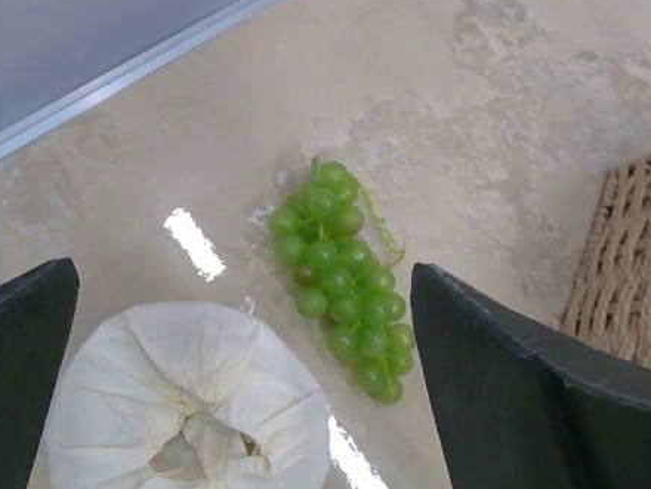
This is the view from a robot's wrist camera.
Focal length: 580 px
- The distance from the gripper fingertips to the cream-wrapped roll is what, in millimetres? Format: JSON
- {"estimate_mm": 117}
